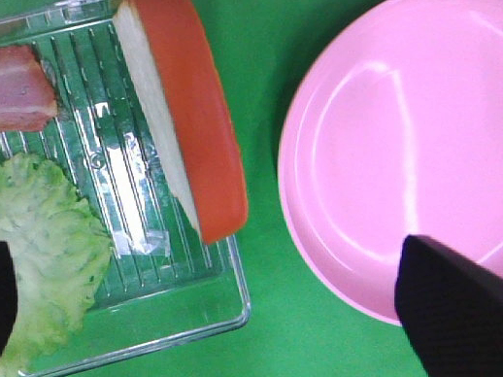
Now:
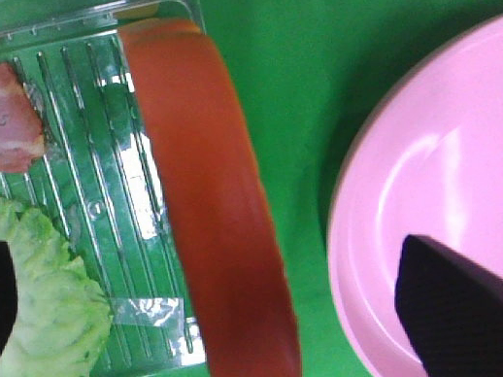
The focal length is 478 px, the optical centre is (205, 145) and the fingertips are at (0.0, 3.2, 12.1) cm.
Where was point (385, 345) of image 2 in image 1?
[324, 253]
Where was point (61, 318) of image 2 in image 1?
[71, 248]
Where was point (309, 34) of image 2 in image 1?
[258, 20]
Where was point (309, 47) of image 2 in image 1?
[258, 29]
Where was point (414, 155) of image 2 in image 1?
[341, 90]
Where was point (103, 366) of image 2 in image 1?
[104, 294]
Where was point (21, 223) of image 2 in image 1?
[38, 172]
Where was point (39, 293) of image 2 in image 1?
[52, 229]
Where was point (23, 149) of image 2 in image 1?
[40, 112]
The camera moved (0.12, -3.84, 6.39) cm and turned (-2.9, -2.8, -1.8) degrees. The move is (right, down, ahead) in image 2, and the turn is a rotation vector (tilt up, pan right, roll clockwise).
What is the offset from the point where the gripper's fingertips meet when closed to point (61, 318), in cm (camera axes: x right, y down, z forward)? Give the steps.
In image 1: (71, 248)
Lens distortion: small
With the camera's turn undone = (71, 248) rotated by (2.9, 2.8, 1.8) degrees = (94, 218)
Shift in y = 218 − 318 = -100 px
Pixels from centre = 218 − 145 = 73 px
Depth = (focal length × move down − pixels from centre × move ahead) / shift = (478 × (-3.84) − 73 × 6.39) / (-100) = (-1835.52 − 466.47) / (-100) = -2301.99 / (-100) = 23.0 cm
Right of the camera ≈ -6.9 cm
Down from the camera ≈ 8.2 cm
From the fingertips = (right, down, depth) − fingertips = (-6.9, 8.2, 23.0) − (0.0, 3.2, 12.1) = (-6.9, 5.0, 10.9) cm
Between the fingers? no
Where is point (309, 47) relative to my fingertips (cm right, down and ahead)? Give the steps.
In image 1: (258, 29)
Lens distortion: small
With the camera's turn undone = (258, 29) rotated by (2.9, 2.8, 1.8) degrees = (287, 4)
Shift in y = 4 − 47 = -43 px
Pixels from centre = 4 − 145 = -141 px
Depth = (focal length × move down − pixels from centre × move ahead) / shift = (478 × (-3.84) − (-141) × 6.39) / (-43) = (-1835.52 − (-900.99)) / (-43) = -934.53 / (-43) = 21.7 cm
Right of the camera = (x − centre x) × depth / focal length = (309 − 205) × 21.7 / 478 = 4.7 cm
Down from the camera = (y − centre y) × depth / focal length = (47 − 145) × 21.7 / 478 = -4.4 cm
From the fingertips = (right, down, depth) − fingertips = (4.7, -4.4, 21.7) − (0.0, 3.2, 12.1) = (4.7, -7.6, 9.6) cm
Between the fingers? no
